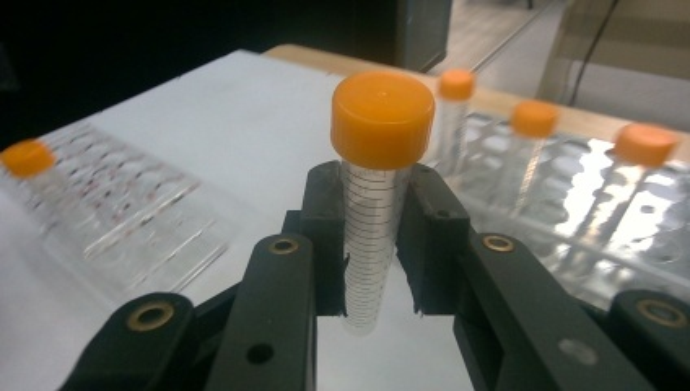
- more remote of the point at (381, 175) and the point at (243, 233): point at (243, 233)
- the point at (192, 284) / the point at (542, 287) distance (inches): 10.0
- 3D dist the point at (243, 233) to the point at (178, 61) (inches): 31.5
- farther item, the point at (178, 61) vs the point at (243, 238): point at (178, 61)
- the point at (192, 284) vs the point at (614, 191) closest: point at (614, 191)
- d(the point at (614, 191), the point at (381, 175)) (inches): 7.8
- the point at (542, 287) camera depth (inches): 2.3
